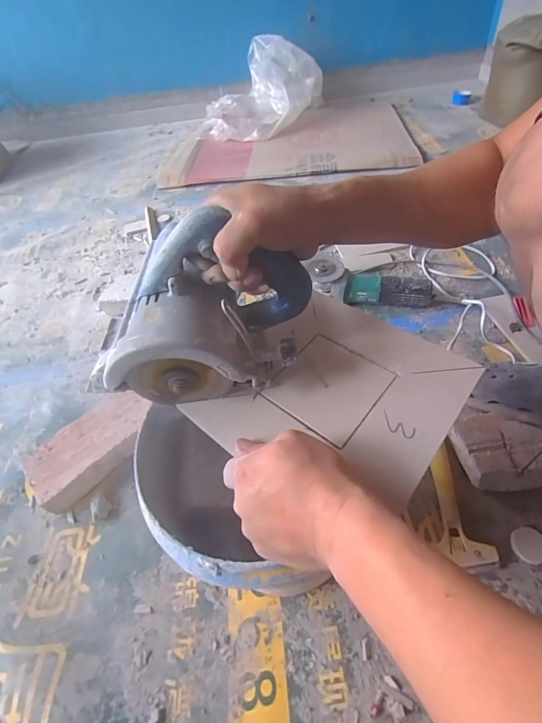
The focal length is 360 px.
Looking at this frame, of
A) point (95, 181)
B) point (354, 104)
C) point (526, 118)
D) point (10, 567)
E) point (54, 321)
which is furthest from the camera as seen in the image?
point (354, 104)

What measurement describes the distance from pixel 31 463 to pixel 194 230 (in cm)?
51.4

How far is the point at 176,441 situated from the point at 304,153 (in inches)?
52.21

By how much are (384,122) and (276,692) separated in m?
1.85

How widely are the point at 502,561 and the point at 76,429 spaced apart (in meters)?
0.65

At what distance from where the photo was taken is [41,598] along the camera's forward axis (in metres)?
0.51

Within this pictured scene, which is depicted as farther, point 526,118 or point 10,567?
point 10,567

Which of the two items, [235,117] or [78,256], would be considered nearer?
[78,256]

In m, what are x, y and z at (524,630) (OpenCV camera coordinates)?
(0.100, 0.104, 0.142)

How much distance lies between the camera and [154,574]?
1.679ft

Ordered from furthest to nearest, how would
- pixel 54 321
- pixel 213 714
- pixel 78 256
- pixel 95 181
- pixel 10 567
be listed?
pixel 95 181
pixel 78 256
pixel 54 321
pixel 10 567
pixel 213 714

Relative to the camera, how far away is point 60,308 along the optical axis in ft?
2.95

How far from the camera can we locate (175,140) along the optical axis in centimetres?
163.2

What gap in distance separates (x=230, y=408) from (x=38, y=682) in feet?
1.30

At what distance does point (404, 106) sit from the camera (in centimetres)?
160.6

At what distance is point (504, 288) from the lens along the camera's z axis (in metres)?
0.74

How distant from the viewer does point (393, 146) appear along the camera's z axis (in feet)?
4.15

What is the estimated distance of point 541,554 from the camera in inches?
17.51

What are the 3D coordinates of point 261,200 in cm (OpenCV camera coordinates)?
(-0.7, -12.2, 25.8)

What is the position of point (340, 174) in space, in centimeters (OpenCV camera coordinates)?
(25.5, -67.8, 121.3)

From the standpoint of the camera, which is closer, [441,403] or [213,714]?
[441,403]

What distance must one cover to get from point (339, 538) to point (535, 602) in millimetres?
380

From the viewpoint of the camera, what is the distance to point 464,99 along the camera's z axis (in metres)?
1.55
